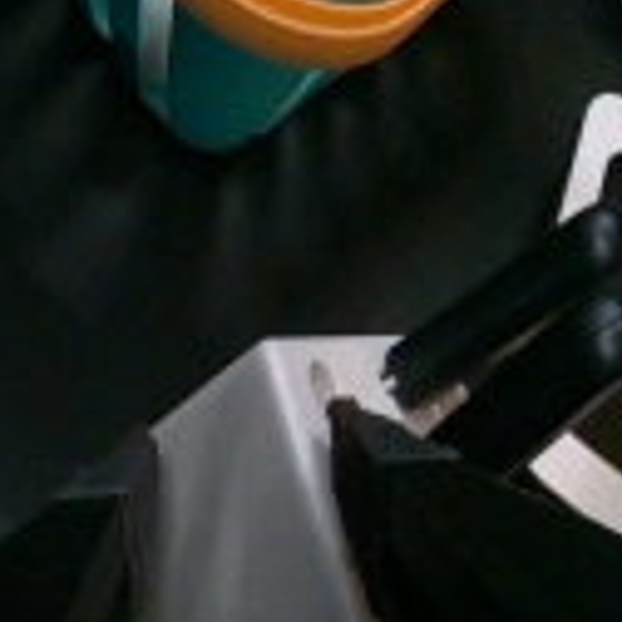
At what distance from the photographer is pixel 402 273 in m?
0.29

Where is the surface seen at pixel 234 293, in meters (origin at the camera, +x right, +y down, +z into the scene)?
(-0.027, -0.004, 0.267)

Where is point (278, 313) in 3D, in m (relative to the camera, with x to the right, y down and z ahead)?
(-0.012, 0.001, 0.271)

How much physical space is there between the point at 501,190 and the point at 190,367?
142 millimetres

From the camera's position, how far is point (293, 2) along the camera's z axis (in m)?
0.19

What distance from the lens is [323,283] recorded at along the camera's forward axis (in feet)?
0.92

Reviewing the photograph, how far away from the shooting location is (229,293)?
0.27 m

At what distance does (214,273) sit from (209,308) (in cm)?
1.0

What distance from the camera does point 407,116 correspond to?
1.031 ft

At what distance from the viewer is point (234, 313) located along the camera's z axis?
26.5 centimetres

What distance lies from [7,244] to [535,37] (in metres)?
0.23

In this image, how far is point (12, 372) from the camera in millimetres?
233

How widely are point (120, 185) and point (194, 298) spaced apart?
0.04 meters

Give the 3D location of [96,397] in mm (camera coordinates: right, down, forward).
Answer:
(-68, 21, 240)

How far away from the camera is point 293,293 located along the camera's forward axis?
27.5cm

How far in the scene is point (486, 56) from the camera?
0.34 m

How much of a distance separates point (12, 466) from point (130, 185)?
0.08 m
